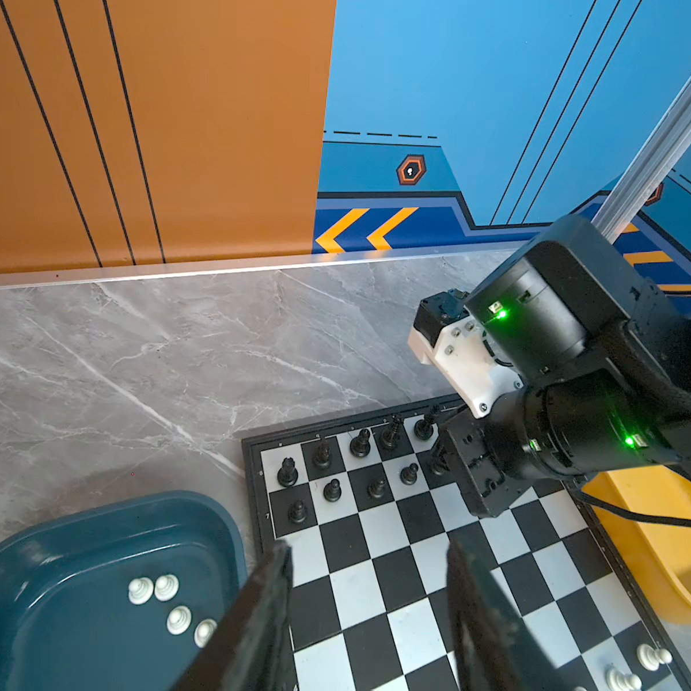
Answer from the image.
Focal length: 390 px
Q: in this photo, which way does the dark teal plastic tray @ 36,622 have to slide to end up at the white pawn @ 650,656: right or left?
A: right
Q: With a forward move of 20 centimetres, do the fingertips end up short of where they'd be level with the white pawn @ 650,656? Reply YES or NO.
A: NO
Q: To bring the dark teal plastic tray @ 36,622 to the board @ 370,620, is the motion to the right or to the left in the image?
A: right
